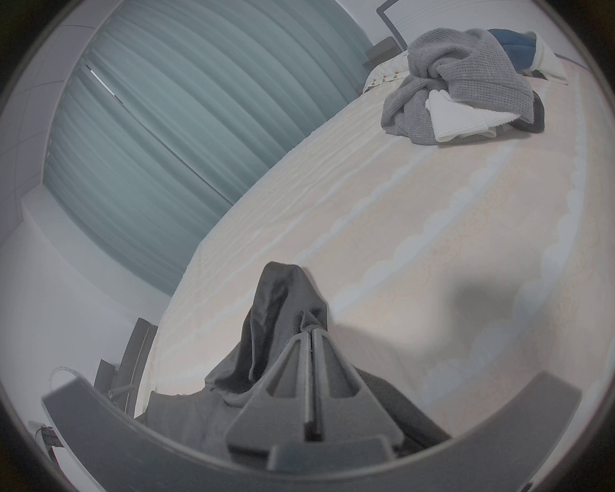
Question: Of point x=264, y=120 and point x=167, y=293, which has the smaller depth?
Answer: point x=264, y=120

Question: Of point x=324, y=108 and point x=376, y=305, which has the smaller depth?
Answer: point x=376, y=305

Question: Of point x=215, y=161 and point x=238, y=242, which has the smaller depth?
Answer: point x=238, y=242

